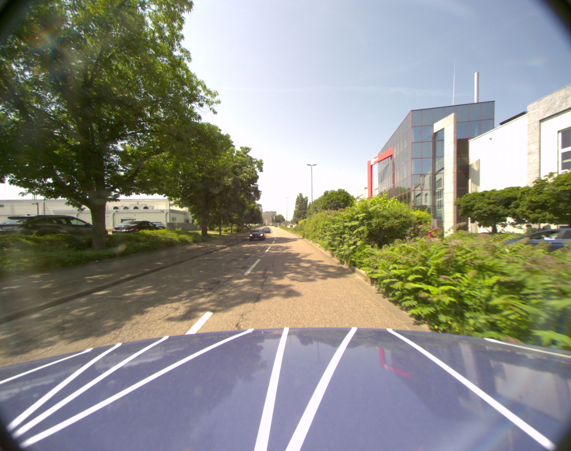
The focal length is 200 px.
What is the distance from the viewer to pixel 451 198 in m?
25.6

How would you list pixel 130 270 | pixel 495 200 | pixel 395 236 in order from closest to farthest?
1. pixel 395 236
2. pixel 130 270
3. pixel 495 200

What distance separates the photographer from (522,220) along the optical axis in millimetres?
17057

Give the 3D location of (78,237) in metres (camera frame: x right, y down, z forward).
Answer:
(-11.84, 0.58, 11.40)

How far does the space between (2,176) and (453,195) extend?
117ft

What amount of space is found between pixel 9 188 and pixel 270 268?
9539mm

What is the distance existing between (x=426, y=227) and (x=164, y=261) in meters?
11.3

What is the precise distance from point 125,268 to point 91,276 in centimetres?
132

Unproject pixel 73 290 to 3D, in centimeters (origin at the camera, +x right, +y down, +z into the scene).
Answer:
(-574, 169, 540)

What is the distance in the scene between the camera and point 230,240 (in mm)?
22929

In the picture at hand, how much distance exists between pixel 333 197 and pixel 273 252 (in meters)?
45.7

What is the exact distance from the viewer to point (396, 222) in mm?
6109

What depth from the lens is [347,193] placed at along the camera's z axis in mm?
56491

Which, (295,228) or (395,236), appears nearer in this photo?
(395,236)

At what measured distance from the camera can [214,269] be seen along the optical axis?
27.1 ft

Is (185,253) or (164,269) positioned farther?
(185,253)

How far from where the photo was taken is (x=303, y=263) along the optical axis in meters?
8.92

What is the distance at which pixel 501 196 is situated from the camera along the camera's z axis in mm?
17357

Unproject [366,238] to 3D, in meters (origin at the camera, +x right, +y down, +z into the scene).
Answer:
(2.49, 0.34, 6.26)

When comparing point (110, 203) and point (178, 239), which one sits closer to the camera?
point (110, 203)

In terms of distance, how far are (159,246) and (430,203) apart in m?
32.9

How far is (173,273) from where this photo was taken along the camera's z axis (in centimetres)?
783

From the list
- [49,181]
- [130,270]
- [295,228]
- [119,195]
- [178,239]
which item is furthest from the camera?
[295,228]
